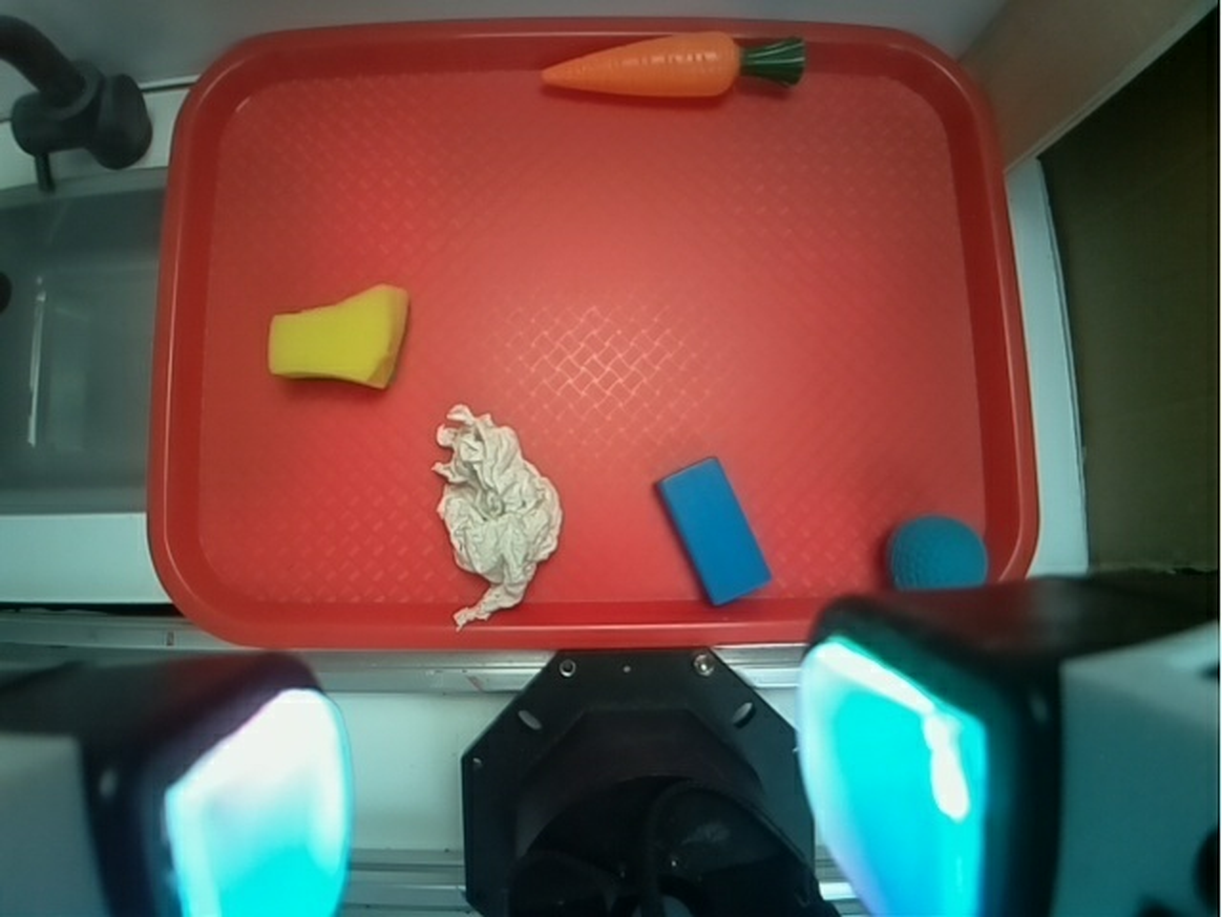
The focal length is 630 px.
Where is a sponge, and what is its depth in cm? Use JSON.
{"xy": [338, 341], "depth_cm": 26.7}
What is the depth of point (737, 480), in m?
0.29
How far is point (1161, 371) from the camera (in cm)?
25.0
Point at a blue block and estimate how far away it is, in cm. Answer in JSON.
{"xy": [711, 530], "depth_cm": 27.6}
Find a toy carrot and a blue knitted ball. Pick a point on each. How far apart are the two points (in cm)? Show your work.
Toy carrot: pixel (661, 69), depth ≈ 28.4 cm
Blue knitted ball: pixel (932, 554), depth ≈ 26.7 cm
Gap in the image plane ≈ 25.0 cm
Depth gap = 28.4 - 26.7 = 1.7 cm
Total distance = √(gap in the image plane² + depth gap²) = √(25.0² + 1.7²) = 25.1 cm
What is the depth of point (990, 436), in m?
0.28
